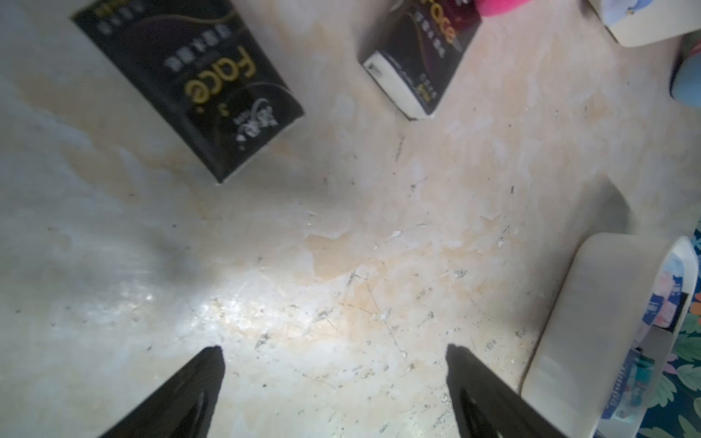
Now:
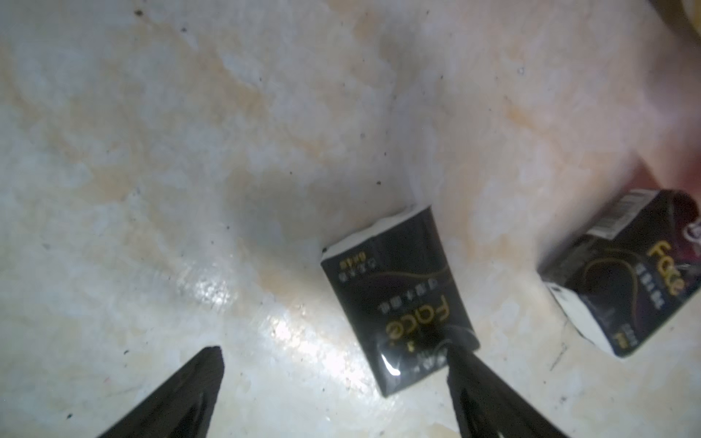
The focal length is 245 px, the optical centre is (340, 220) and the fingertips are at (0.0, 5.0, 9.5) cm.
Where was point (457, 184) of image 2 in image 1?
out of view
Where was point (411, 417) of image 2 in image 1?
[281, 231]
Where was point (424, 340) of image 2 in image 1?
[237, 102]
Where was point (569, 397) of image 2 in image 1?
[417, 183]
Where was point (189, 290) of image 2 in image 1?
out of view
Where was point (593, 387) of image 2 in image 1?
[432, 171]
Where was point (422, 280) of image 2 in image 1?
[208, 26]
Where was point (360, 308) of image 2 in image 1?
[143, 68]
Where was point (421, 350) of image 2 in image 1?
[237, 114]
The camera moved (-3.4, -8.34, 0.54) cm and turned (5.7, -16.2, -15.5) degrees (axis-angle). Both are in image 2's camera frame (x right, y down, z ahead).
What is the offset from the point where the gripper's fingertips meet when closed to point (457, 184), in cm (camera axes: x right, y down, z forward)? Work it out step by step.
Match in image 1: out of view, so can't triangulate
Depth ≈ 11.5 cm
Right of the camera = (x − centre x) × depth ÷ focal length = (457 − 340) × 11.5 ÷ 245 = 5.5 cm
Down from the camera = (y − centre y) × depth ÷ focal length = (184 − 220) × 11.5 ÷ 245 = -1.7 cm
Offset = (right, down, depth) − fingertips = (5.5, -1.7, 11.5) − (0.0, 5.0, 9.5) = (5.5, -6.7, 2.0) cm
Between the fingers? no
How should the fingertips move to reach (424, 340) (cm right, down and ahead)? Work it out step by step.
Match in image 1: (237, 102)
Lens distortion: small
Without the rotation = (237, 102) rotated by (-5.7, 16.2, 15.5) degrees = (341, 124)
Parallax in y = 124 − 340 = -216 px
Pixels from centre = 124 − 220 = -96 px
Depth = (focal length × move down − pixels from centre × move ahead) ÷ parallax = (245 × (-8.34) − (-96) × 0.54) ÷ (-216) = (-2043.3 − (-51.84)) ÷ (-216) = -1991.46 ÷ (-216) = 9.2 cm
Right of the camera ≈ 3.2 cm
Down from the camera ≈ 4.3 cm
Offset = (right, down, depth) − fingertips = (3.2, 4.3, 9.2) − (0.0, 5.0, 9.5) = (3.2, -0.7, -0.3) cm
Between the fingers? maybe
